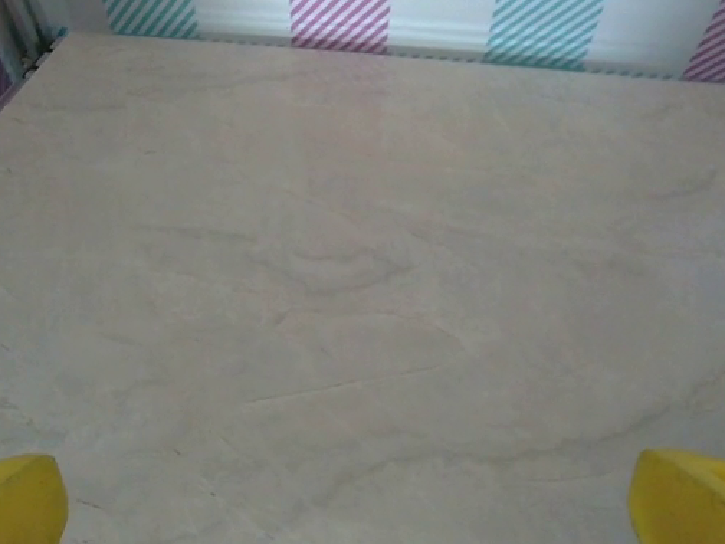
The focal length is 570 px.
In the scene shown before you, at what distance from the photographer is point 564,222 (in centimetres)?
37.3

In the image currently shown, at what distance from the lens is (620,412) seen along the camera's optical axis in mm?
290

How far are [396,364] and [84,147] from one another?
283 millimetres

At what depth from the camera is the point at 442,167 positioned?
404 millimetres

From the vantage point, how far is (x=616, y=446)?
0.279 metres

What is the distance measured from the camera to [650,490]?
0.090m

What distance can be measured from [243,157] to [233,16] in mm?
179

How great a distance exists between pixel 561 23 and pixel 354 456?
0.404m

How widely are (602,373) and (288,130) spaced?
273 mm

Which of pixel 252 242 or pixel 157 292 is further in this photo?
pixel 252 242

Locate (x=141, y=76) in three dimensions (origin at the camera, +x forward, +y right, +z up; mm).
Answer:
(464, -185, 164)

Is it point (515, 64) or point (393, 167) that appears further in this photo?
point (515, 64)

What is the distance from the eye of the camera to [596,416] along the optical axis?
0.288m

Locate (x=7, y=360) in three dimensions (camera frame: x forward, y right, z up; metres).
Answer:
(0.294, -0.190, -0.047)

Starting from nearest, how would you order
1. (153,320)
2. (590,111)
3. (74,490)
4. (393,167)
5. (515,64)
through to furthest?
(74,490) → (153,320) → (393,167) → (590,111) → (515,64)

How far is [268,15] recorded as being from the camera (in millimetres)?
497

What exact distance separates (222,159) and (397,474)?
0.826 feet

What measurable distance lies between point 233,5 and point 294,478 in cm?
41.3

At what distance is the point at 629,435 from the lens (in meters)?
0.283

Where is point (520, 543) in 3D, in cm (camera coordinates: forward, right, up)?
(24.9, 6.9, -11.9)

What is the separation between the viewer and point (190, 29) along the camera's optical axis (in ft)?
1.687

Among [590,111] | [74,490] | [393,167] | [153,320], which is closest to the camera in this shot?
[74,490]

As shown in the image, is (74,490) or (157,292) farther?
(157,292)
